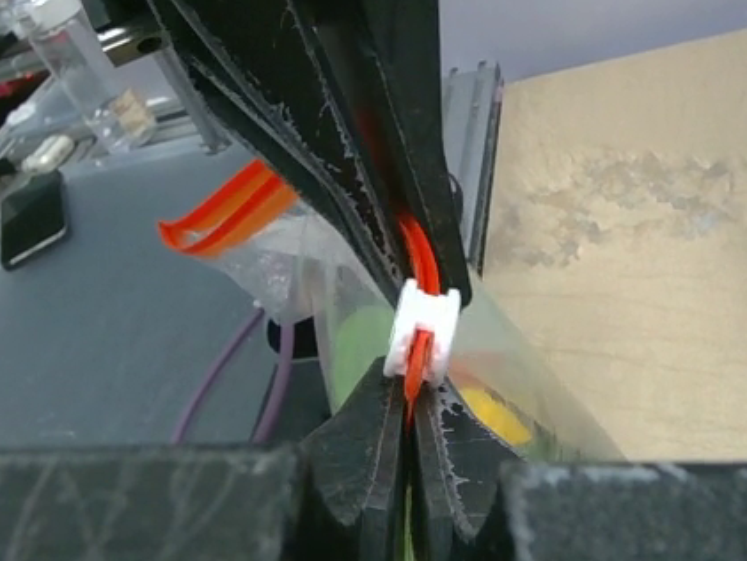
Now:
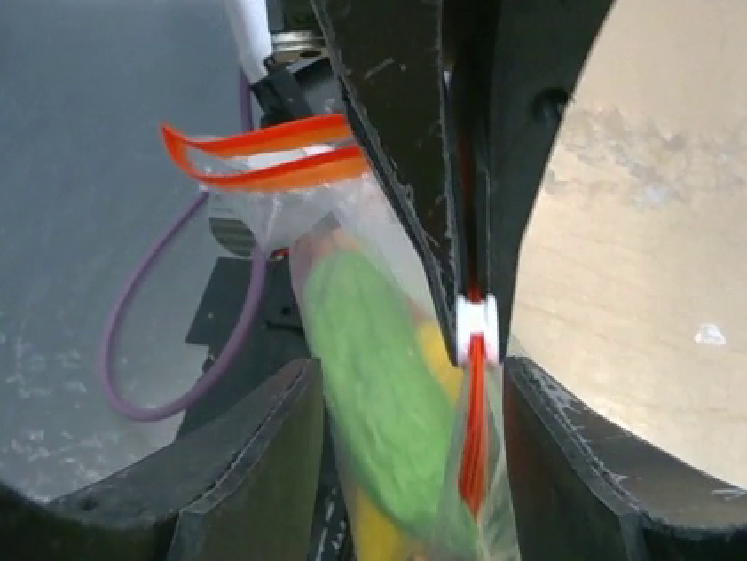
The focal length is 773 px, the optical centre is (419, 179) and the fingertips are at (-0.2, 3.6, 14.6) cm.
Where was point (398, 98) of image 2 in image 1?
out of view
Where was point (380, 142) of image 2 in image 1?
[227, 54]
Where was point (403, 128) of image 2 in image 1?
[249, 28]
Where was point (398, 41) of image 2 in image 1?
out of view
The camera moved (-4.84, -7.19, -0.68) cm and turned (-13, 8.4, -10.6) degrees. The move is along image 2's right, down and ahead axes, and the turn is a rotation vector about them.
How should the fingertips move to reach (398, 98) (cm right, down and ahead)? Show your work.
Same point in image 1: out of view, so can't triangulate
Depth ≈ 14.3 cm
Right of the camera = (x - centre x) * depth / focal length = (398 - 419) * 14.3 / 773 = -0.4 cm
Down from the camera = (y - centre y) * depth / focal length = (98 - 179) * 14.3 / 773 = -1.5 cm
Offset = (right, down, depth) - fingertips = (-0.4, -1.5, 14.3) - (-0.2, 3.6, 14.6) = (-0.2, -5.1, -0.3) cm
Between the fingers? no
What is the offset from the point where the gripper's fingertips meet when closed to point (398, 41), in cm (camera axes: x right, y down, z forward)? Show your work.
Same point in image 1: out of view, so can't triangulate
Depth ≈ 13.1 cm
Right of the camera = (x - centre x) * depth / focal length = (398 - 419) * 13.1 / 773 = -0.4 cm
Down from the camera = (y - centre y) * depth / focal length = (41 - 179) * 13.1 / 773 = -2.3 cm
Offset = (right, down, depth) - fingertips = (-0.4, -2.3, 13.1) - (-0.2, 3.6, 14.6) = (-0.2, -5.9, -1.5) cm
Between the fingers? no
